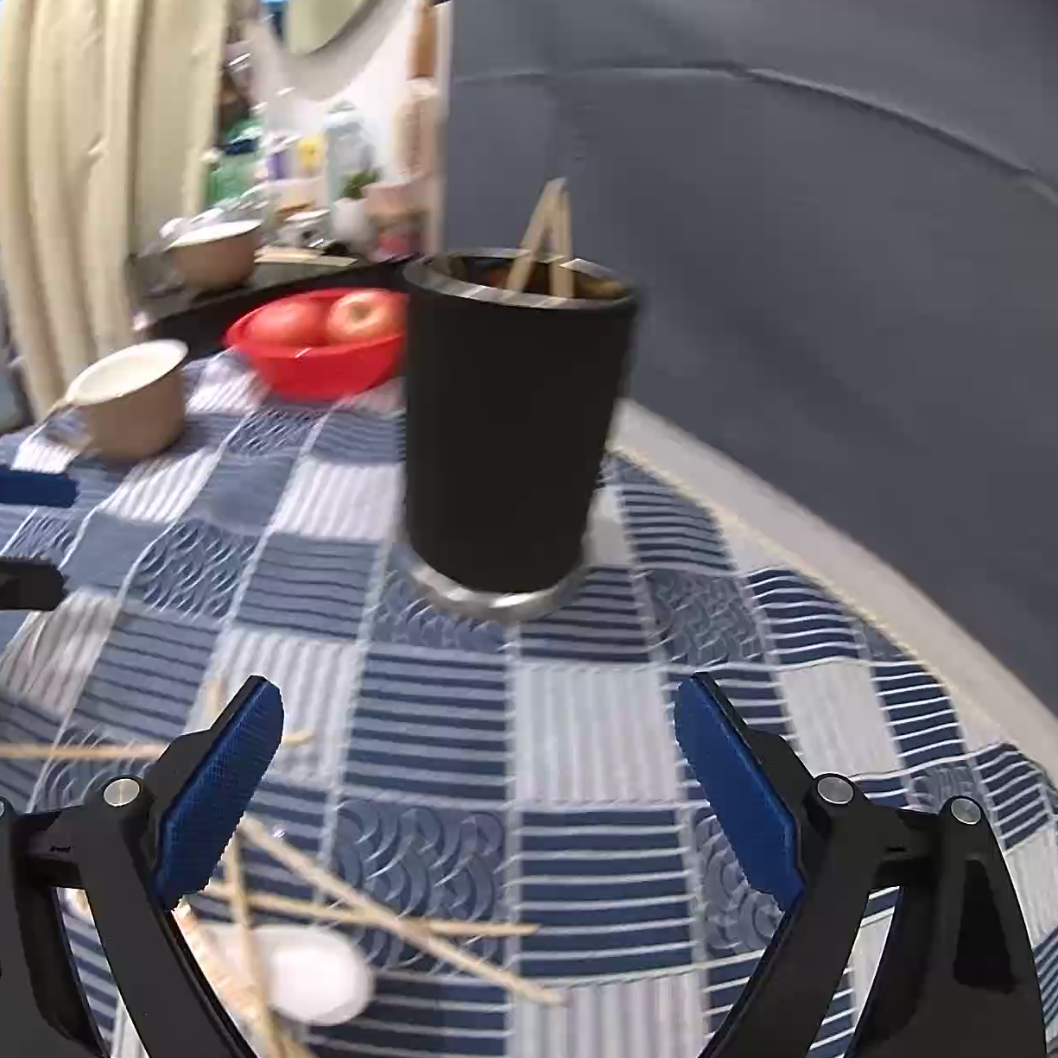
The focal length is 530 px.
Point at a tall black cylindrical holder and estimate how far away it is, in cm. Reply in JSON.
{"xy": [516, 381], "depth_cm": 19.6}
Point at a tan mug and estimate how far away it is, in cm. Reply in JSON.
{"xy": [131, 396], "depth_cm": 31.6}
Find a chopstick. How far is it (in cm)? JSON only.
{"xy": [256, 833], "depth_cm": 17.8}
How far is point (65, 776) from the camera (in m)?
0.176
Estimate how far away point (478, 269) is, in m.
0.250
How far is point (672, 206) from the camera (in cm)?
34.0
